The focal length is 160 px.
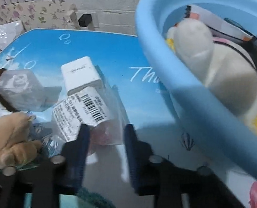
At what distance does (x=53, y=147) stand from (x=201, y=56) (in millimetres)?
148

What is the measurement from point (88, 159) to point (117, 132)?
0.038m

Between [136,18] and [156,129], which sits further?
[156,129]

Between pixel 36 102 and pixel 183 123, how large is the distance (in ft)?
0.491

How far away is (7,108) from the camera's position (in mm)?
154

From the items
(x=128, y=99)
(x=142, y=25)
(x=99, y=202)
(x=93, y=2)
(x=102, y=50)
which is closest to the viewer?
(x=142, y=25)

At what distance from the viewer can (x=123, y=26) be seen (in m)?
0.693

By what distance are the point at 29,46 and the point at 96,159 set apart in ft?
0.812

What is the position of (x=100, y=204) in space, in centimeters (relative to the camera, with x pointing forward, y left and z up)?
(11.8, 2.0, -8.6)

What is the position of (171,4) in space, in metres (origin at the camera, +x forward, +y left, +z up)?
(0.146, -0.050, 0.104)

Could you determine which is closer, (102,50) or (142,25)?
(142,25)

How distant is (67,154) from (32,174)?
0.077 ft

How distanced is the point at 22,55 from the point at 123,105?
21.2 cm

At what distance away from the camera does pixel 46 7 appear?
2.284 feet

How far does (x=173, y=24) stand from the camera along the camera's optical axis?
0.151 metres

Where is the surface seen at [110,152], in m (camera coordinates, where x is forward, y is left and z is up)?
(0.144, 0.016, -0.045)

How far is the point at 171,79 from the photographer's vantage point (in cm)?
6.6

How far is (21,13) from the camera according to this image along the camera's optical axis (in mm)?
765

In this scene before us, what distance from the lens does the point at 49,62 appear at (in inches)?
8.65

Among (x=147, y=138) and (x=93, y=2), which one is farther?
(x=93, y=2)

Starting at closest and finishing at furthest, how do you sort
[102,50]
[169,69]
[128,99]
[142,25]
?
1. [169,69]
2. [142,25]
3. [128,99]
4. [102,50]

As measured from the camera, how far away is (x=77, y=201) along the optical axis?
11.8 centimetres

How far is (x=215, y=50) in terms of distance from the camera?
3.49 inches
